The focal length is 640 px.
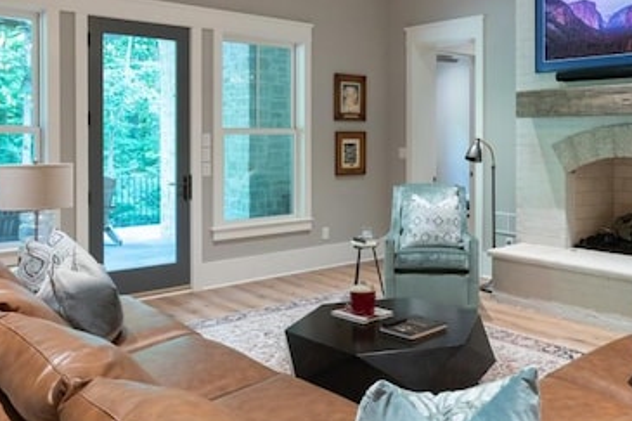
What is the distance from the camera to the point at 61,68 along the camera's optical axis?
5001 mm

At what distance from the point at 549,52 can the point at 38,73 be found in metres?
3.95

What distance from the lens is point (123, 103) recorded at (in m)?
5.37

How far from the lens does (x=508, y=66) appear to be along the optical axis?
219 inches

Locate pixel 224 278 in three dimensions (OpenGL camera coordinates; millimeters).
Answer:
(-792, -583, -5956)

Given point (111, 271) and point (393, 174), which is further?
point (393, 174)

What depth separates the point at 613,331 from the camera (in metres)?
4.22

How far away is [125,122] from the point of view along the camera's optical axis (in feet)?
17.8

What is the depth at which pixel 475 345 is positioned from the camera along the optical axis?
2936 millimetres

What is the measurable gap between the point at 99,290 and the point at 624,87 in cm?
370

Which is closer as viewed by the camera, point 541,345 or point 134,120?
point 541,345

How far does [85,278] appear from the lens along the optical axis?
9.10 feet

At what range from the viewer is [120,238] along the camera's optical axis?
550 cm

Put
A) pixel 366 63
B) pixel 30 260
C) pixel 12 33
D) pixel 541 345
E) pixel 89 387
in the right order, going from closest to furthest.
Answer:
1. pixel 89 387
2. pixel 30 260
3. pixel 541 345
4. pixel 12 33
5. pixel 366 63

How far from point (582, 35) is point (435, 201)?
69.4 inches

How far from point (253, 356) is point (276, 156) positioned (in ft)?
8.74

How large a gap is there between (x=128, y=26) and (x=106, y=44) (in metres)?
0.23

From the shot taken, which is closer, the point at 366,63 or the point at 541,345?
the point at 541,345

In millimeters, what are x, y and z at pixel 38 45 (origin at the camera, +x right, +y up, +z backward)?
(-2038, 1239, -4995)

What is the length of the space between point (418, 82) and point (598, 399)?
495cm

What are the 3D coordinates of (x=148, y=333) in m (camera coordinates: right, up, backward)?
(-0.72, -0.52, -2.99)

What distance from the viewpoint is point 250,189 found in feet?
20.2

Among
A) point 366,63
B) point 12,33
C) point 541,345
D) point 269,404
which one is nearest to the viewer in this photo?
point 269,404
